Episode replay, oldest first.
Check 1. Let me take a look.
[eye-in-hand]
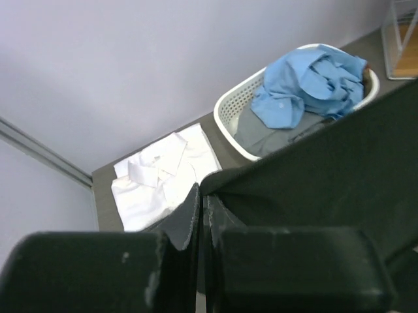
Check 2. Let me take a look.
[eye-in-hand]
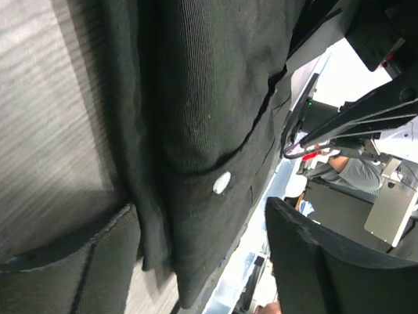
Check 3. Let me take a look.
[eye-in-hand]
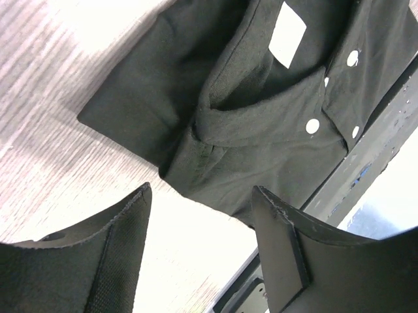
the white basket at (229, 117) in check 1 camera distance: 27.0 inches.
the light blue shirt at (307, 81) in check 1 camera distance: 19.5 inches.
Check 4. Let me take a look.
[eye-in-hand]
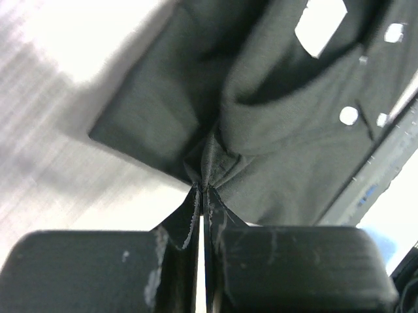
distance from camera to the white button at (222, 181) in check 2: 5.5 inches.
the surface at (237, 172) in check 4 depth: 7.7 inches.
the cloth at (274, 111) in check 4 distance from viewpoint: 7.2 inches.
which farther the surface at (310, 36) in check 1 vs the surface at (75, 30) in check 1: The surface at (310, 36) in check 1.
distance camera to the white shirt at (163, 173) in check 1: 25.8 inches.
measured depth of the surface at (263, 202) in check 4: 9.3 inches.
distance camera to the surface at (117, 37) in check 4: 4.8 inches.
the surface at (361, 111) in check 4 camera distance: 10.7 inches.
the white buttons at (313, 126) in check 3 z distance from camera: 8.3 inches.
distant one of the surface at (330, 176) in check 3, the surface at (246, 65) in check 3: The surface at (330, 176) in check 3.
